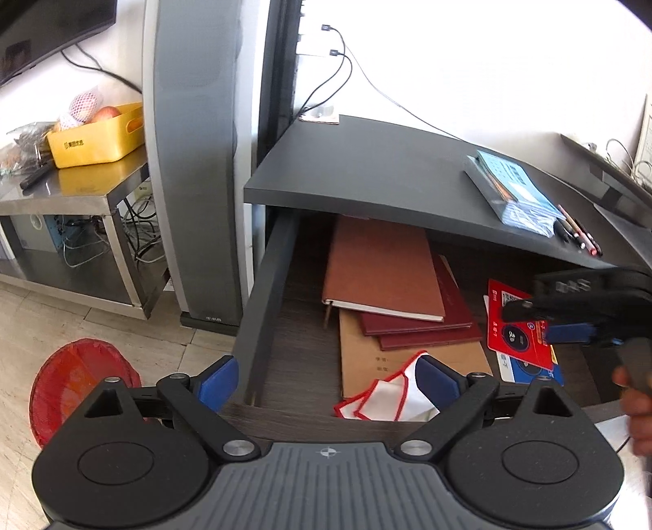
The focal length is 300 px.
**The brown notebook located at (383, 270): more than 70cm from the lens or not?**
Nope

**What distance is the blue pack located at (529, 369) from the camera at? (in cm)**
34.1cm, roughly.

**How distant is the brown notebook located at (383, 270) from the red-edged white cloth located at (390, 398)? (in cm)**
Best guess: 18.9cm.

**Give the depth of the kraft envelope located at (366, 358) relative to the camera. (in cm)**
Around 32.8cm.

**Between the drawer located at (261, 285) and the spot at (450, 283), what's the distance? (in cm)**
My estimate is 28.5cm.

**Next, the distance between the grey speaker tower located at (195, 162) and the red card pack located at (499, 334). (in cm)**
62.1cm

**how far away is the red-edged white cloth located at (390, 398) from the camera in this shot
(in cm)**
Approximately 26.9cm.

**Measured from the camera, is the yellow bin located at (98, 141) farther than the drawer located at (261, 285)?**
Yep

